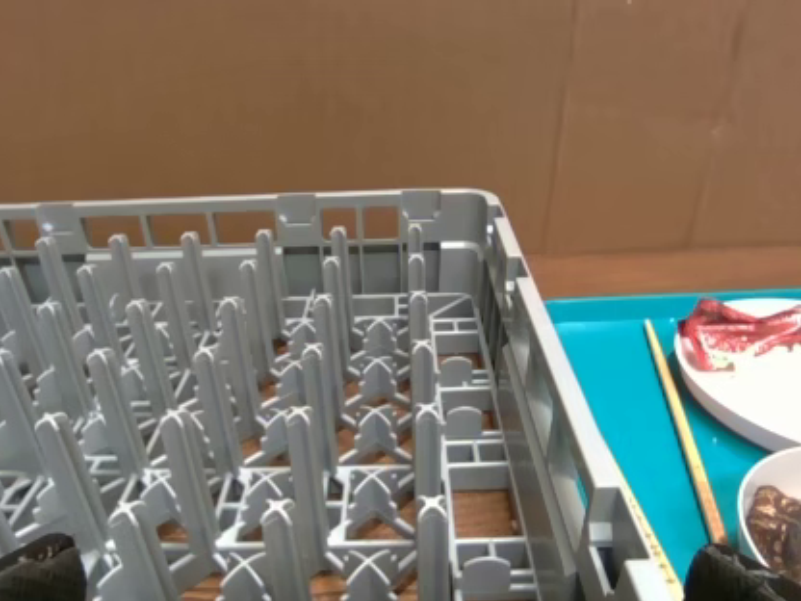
- Tell me if the red snack wrapper is on the right or left side of the gripper as shown in the photo.
- Right
- is the teal tray at (597, 320) sitting to the right of the fingers? (Y/N)
- Y
- From the camera's point of view, does the dish rack at (220, 391) need to move closer or farther to get to the teal tray at (597, 320)?
- Farther
- As the image shows it, is the red snack wrapper left or right of the dish rack at (220, 391)?
- Right
